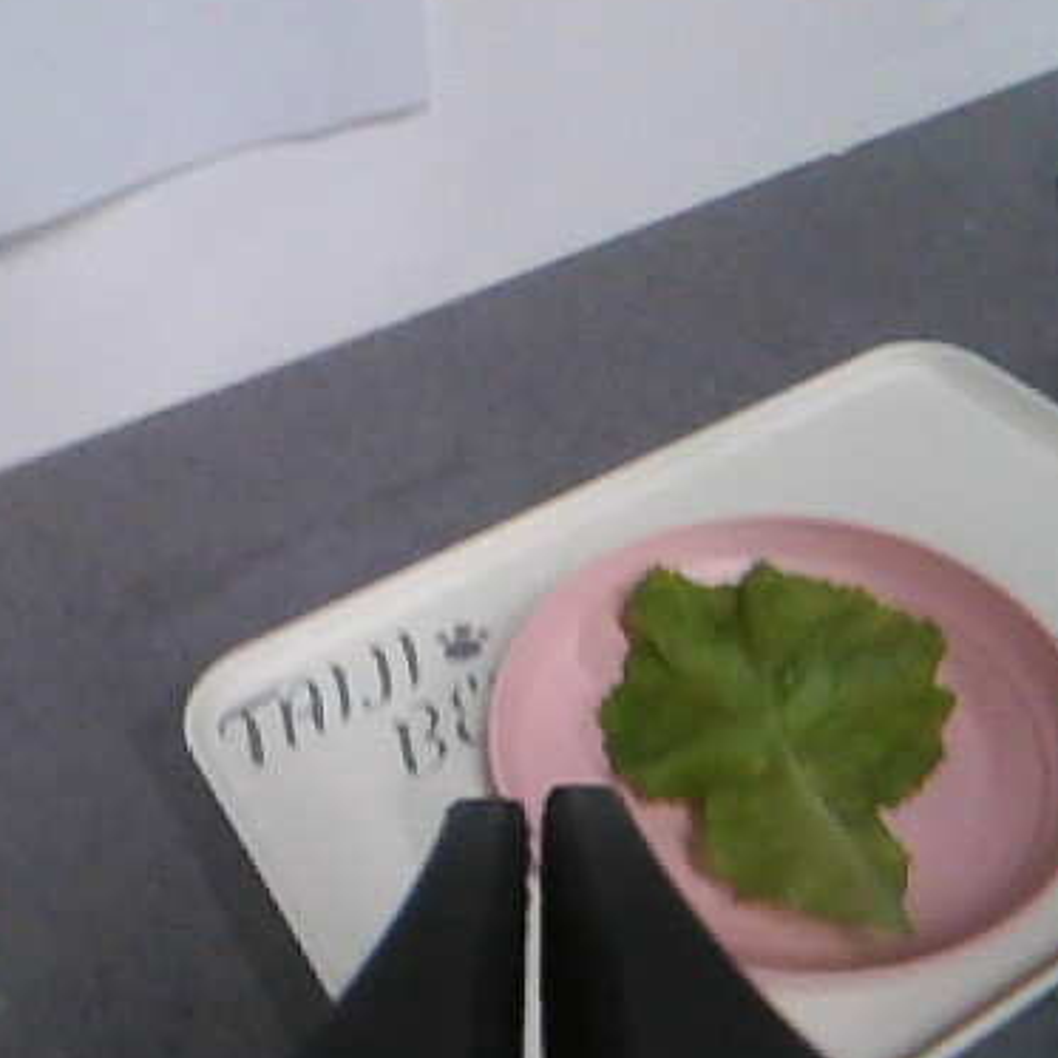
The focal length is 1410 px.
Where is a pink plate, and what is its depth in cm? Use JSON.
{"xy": [1005, 806], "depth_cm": 45.7}
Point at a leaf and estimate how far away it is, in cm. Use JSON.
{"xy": [778, 704], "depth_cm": 46.9}
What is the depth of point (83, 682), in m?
0.544
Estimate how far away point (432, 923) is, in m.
0.092
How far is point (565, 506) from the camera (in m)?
0.577
